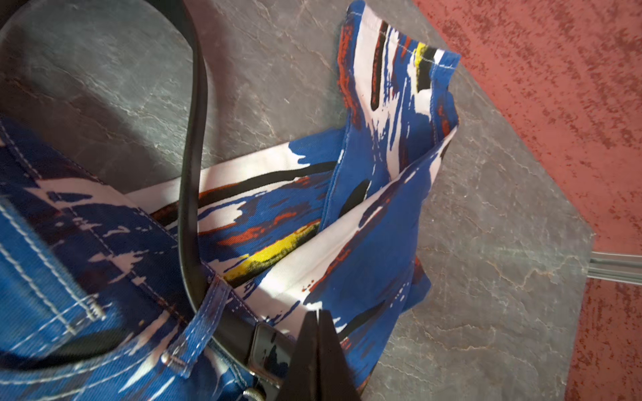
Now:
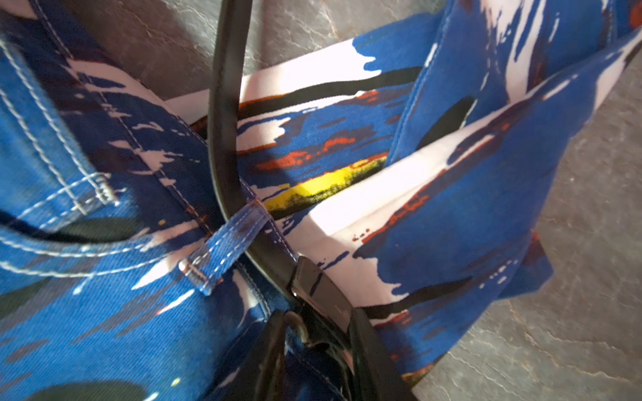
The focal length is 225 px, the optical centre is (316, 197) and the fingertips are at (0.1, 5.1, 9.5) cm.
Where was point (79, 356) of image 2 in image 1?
out of view
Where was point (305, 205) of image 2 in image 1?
[262, 269]
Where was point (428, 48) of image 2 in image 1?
[339, 151]
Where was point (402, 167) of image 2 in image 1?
[331, 231]
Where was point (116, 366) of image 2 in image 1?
out of view
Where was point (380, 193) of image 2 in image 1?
[318, 251]
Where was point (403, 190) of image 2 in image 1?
[334, 247]
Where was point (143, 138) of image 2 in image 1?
[114, 243]
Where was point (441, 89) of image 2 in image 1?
[349, 176]
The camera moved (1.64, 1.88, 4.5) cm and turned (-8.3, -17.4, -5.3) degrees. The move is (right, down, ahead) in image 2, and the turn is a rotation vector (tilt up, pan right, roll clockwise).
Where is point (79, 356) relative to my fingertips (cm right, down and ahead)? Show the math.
Same point in image 1: out of view, so can't triangulate
Depth by eye ~ 8.1 cm
Right of the camera ~ -8.6 cm
Down from the camera ~ 5.3 cm
Offset = (right, down, depth) - fingertips = (-8.6, 5.3, 8.1) - (0.1, 5.1, 9.5) = (-8.7, 0.2, -1.4) cm
Is that point where the fingertips would close? no
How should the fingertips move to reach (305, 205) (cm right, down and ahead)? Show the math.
Same point in image 1: (262, 269)
Lens distortion: small, but non-square pixels can throw off triangulation
Depth by eye ~ 14.3 cm
Right of the camera = (x - centre x) * depth / focal length = (305 - 316) * 14.3 / 225 = -0.7 cm
Down from the camera = (y - centre y) * depth / focal length = (205 - 197) * 14.3 / 225 = 0.5 cm
Offset = (right, down, depth) - fingertips = (-0.7, 0.5, 14.3) - (0.1, 5.1, 9.5) = (-0.8, -4.6, 4.8) cm
Is that point where the fingertips would close? no
